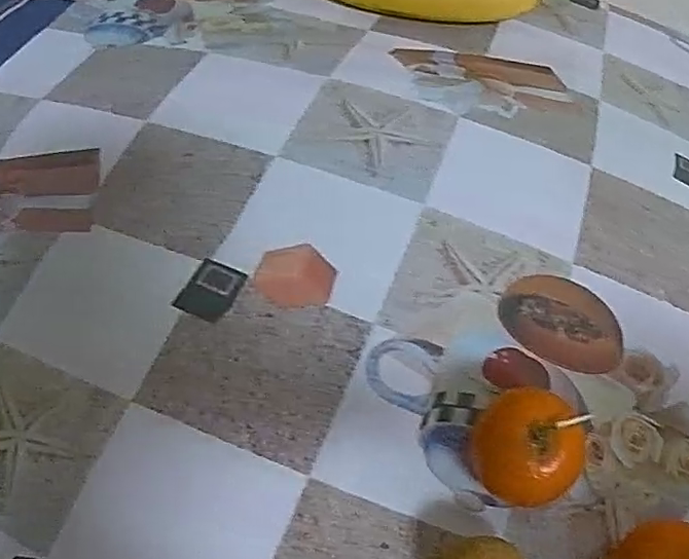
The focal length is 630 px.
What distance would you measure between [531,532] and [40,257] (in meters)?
0.213

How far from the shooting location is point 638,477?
0.201 metres

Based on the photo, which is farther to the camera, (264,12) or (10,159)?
(264,12)

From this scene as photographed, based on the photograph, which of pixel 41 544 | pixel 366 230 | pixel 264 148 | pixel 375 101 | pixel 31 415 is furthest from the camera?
pixel 375 101

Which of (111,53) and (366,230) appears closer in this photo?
(366,230)

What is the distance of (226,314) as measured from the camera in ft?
0.744

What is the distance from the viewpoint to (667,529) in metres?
0.163

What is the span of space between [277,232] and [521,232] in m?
0.101

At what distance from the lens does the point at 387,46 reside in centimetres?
32.9

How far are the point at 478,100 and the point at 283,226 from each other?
5.02 inches

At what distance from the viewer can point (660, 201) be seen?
27.8cm

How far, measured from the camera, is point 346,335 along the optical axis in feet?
0.739

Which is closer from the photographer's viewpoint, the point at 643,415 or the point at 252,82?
the point at 643,415

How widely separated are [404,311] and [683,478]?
0.403 feet

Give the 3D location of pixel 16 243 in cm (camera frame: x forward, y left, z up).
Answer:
(24.1, 13.7, 1.9)

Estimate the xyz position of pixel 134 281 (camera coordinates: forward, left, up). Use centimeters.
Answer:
(23.3, 8.0, 0.1)

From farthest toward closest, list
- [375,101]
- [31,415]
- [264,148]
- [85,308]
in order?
[375,101], [264,148], [85,308], [31,415]

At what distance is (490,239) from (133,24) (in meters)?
0.239

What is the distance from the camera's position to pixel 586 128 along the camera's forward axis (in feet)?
0.991

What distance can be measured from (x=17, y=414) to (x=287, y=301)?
10.7cm

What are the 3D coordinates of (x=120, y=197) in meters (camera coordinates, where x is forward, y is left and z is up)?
(0.256, 0.094, 0.037)

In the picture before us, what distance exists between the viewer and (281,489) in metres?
0.192

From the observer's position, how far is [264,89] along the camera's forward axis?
0.299 m
